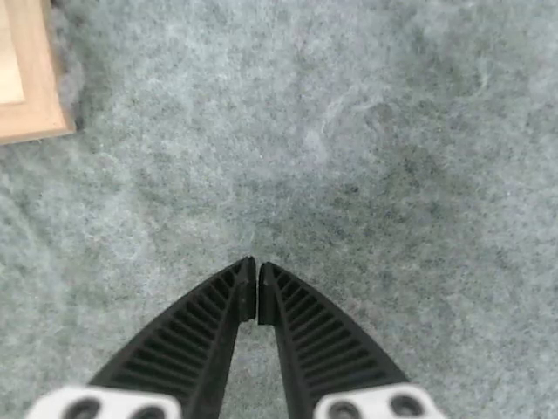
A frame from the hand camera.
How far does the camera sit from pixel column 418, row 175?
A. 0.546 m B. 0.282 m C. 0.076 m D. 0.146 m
D. 0.146 m
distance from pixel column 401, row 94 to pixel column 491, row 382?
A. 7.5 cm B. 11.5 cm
B. 11.5 cm
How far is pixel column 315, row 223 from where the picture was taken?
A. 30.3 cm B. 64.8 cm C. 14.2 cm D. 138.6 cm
C. 14.2 cm
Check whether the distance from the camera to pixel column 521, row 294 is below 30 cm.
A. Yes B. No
A. Yes
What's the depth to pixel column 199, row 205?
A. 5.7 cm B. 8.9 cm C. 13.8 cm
C. 13.8 cm
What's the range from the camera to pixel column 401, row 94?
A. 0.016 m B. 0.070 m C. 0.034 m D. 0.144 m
D. 0.144 m
